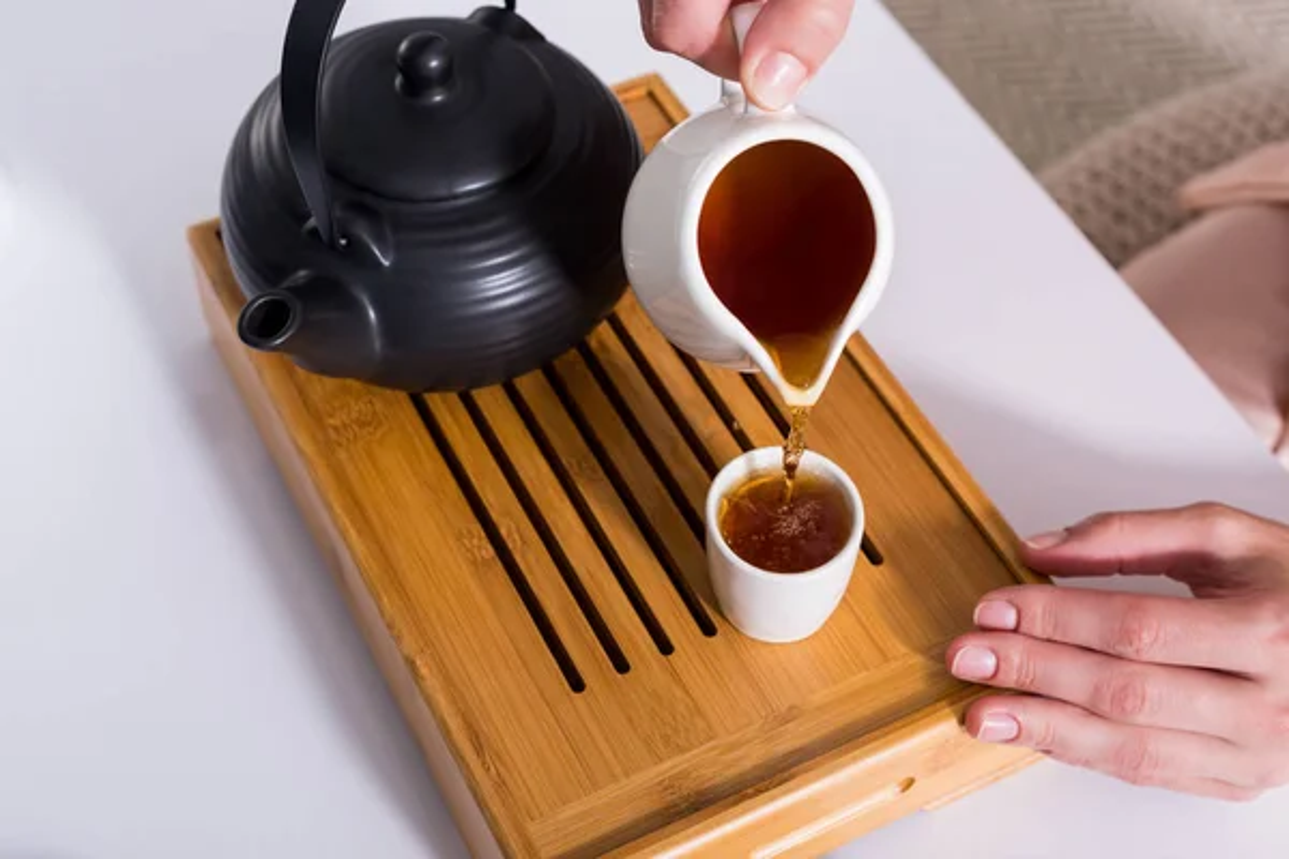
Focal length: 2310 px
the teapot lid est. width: 0.08 m
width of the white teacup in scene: 0.05 m
